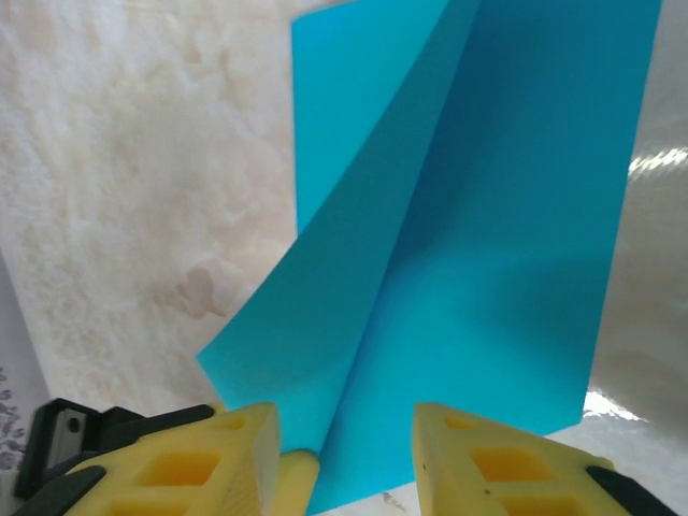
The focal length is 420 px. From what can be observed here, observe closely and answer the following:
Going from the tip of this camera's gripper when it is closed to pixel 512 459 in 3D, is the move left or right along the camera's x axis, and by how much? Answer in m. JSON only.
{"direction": "right", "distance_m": 0.028}

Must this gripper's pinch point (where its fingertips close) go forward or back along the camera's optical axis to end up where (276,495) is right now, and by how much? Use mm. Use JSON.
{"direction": "forward", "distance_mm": 35}

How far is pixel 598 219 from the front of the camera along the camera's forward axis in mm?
87

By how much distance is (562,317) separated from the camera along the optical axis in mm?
96

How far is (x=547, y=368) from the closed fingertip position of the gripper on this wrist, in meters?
0.05

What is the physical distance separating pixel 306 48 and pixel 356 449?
13.5 centimetres

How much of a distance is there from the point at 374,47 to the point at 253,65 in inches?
2.03

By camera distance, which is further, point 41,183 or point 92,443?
point 41,183

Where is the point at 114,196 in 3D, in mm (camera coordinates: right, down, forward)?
(-136, -39, 248)

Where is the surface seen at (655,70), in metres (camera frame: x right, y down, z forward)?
(0.056, -0.035, 0.075)

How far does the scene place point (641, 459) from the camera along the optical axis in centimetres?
9.2

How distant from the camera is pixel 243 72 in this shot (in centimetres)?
14.7

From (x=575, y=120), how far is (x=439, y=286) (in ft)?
0.17

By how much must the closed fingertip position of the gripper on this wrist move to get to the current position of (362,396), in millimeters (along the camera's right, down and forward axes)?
(6, 10, 51)

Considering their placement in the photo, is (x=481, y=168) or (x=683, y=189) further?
(x=481, y=168)

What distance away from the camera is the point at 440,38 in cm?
9.9

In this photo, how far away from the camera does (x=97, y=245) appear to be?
289 millimetres

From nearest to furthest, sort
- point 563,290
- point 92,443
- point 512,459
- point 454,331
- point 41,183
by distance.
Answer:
point 512,459
point 563,290
point 454,331
point 92,443
point 41,183

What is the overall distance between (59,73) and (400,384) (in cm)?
27.7

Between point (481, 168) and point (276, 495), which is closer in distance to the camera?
point (481, 168)

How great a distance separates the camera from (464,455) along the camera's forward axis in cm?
6.7

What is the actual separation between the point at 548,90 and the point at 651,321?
52 mm

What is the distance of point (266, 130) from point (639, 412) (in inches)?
5.23

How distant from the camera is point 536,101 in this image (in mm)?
89

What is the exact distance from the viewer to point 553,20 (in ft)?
0.27

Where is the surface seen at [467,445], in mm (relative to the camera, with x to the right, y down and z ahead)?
(21, 31, 70)

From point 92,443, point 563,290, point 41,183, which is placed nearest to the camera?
point 563,290
